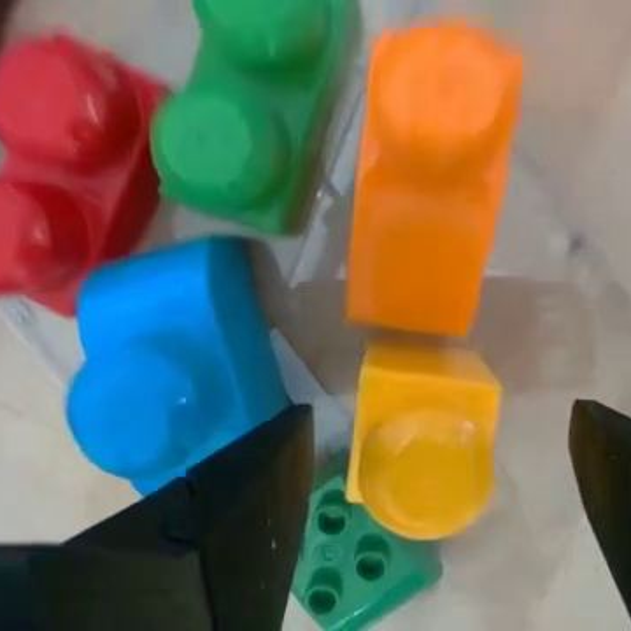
Scanning the image from right to left, is the green brick near (239, 128) passed before the yellow brick near (426, 405)?

no

Switching this landscape shot to portrait by rotating it 90 degrees to the left, is the green brick near (239, 128) below or above the yellow brick near (426, 405)?

below

Reading the image from its top edge downward, does the yellow brick near (426, 405) come after the green brick near (239, 128)?

yes

